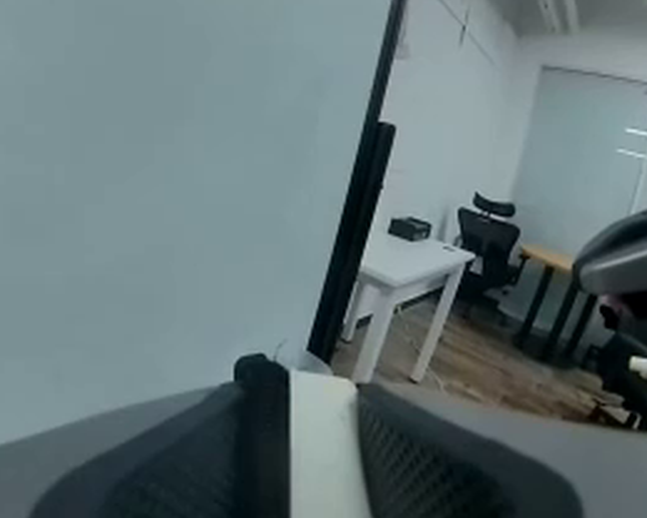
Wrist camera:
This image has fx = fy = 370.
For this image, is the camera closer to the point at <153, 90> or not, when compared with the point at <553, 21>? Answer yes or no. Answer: yes
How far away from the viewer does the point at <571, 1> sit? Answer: Close to 7.6 feet.
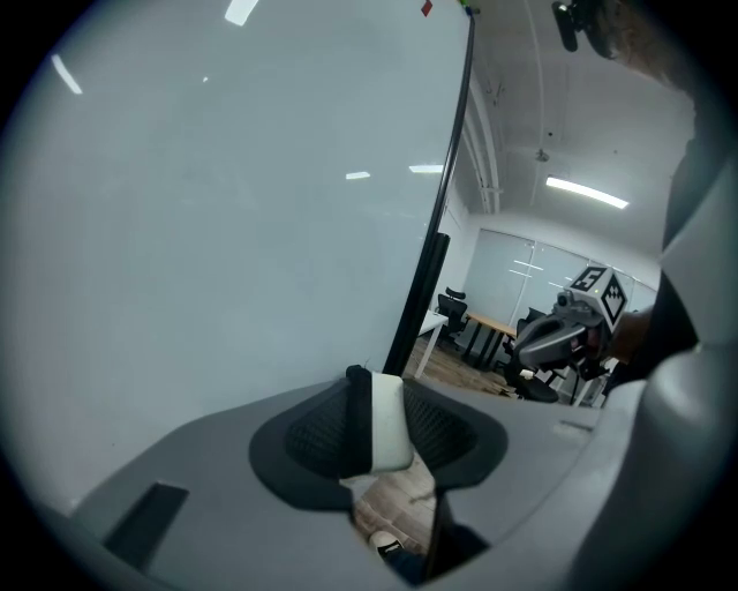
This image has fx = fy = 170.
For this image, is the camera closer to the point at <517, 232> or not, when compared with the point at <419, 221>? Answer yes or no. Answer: no
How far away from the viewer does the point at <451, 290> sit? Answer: Close to 9.2 feet.
